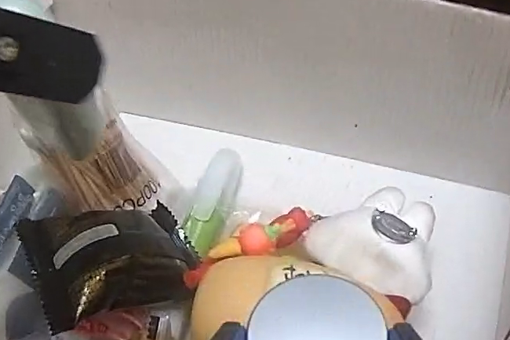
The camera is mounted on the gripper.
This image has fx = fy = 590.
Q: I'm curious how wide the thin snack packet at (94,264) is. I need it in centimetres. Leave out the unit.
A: 4.0
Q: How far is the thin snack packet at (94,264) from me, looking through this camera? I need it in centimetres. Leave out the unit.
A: 21.2
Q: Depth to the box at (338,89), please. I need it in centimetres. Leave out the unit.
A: 29.3
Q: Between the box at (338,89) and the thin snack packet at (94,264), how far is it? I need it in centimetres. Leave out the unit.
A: 14.9
